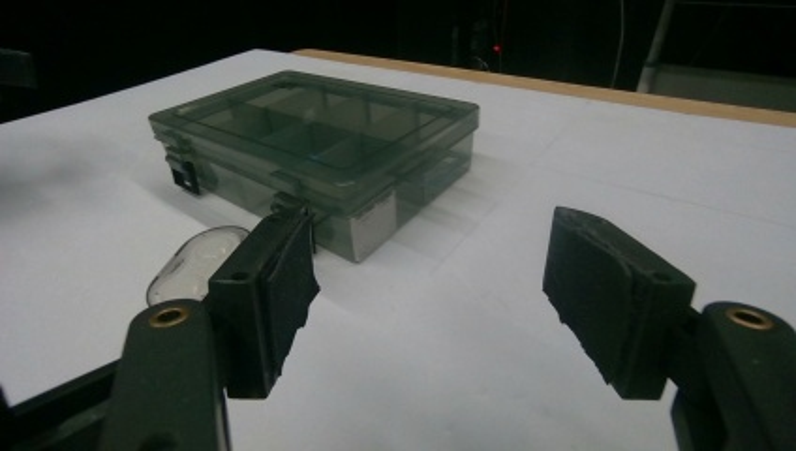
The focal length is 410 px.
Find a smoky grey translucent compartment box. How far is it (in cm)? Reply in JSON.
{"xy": [352, 147], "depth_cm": 25.2}
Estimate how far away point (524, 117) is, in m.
0.366
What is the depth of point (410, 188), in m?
0.235
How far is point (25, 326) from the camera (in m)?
0.199
